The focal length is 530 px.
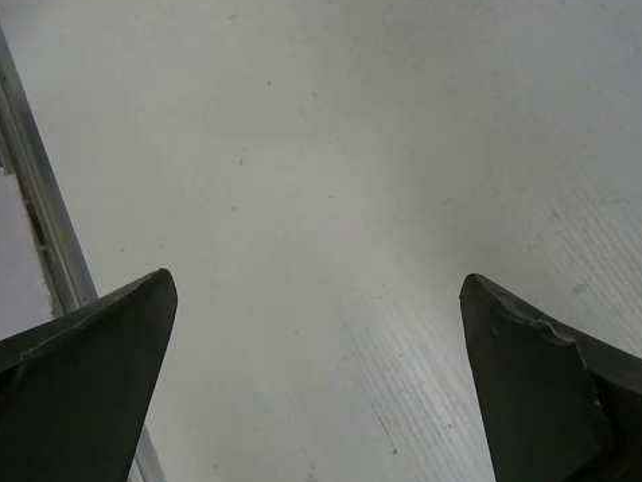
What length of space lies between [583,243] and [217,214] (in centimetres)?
23.1

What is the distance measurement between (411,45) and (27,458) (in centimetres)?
30.2

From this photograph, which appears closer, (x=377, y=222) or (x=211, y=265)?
(x=377, y=222)

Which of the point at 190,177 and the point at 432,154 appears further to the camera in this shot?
the point at 190,177

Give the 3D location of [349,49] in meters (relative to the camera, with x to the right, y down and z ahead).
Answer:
(0.019, -0.125, 0.340)

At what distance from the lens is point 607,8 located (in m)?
0.274

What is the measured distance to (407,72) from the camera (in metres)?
0.320

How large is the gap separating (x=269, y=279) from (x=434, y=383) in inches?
4.77

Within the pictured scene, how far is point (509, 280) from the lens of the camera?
278 millimetres

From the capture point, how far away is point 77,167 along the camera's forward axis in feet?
1.429

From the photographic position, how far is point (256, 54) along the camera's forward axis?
1.221 feet

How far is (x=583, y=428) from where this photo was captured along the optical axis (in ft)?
0.250

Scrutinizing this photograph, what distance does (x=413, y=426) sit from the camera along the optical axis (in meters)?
0.290

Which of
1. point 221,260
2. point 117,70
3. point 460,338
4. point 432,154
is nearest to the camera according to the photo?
point 460,338

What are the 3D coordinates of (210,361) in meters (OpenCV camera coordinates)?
(-0.073, 0.080, 0.353)

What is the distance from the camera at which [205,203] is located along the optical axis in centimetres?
37.3

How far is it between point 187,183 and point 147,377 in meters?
0.268

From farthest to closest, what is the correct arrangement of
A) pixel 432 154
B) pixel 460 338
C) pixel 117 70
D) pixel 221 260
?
pixel 117 70
pixel 221 260
pixel 432 154
pixel 460 338

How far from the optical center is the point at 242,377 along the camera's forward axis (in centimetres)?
34.1

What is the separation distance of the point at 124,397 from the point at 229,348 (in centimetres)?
23.4

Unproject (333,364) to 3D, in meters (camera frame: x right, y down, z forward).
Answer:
(0.007, 0.073, 0.316)

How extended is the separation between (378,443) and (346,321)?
0.232ft

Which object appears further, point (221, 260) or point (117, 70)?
point (117, 70)
